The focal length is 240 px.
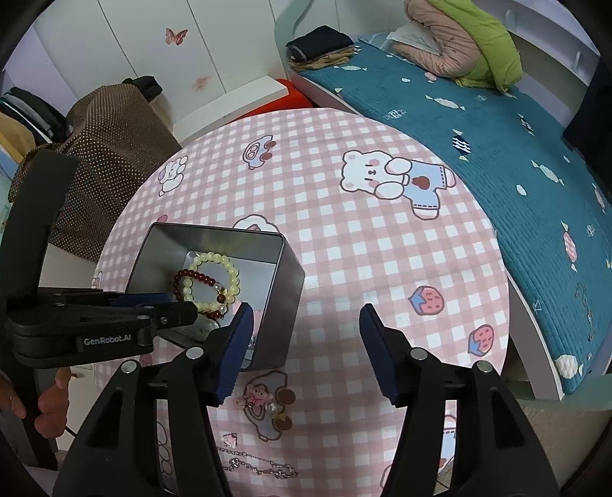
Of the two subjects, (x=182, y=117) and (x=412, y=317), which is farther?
(x=182, y=117)

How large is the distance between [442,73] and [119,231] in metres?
1.342

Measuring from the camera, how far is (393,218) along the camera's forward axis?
0.220 meters

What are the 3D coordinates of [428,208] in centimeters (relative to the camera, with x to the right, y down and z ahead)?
(12.6, -4.1, 21.6)

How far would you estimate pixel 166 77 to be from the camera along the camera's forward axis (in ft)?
2.765

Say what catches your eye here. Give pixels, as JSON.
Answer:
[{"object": "white cupboard", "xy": [114, 46]}]

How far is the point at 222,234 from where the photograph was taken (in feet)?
0.593

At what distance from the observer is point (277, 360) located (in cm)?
16.5

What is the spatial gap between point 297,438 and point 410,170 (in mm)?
294

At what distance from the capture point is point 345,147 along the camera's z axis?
27.4 centimetres

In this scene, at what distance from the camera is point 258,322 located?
0.201 m

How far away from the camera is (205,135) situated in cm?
35.5

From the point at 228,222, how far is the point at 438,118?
81.9 cm

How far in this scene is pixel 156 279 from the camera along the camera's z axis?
0.206 meters

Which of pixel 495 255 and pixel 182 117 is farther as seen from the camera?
pixel 182 117

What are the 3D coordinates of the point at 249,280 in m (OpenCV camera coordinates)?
(-0.054, 0.030, 0.221)

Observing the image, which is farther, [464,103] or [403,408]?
[464,103]

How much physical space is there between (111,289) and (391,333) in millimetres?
364
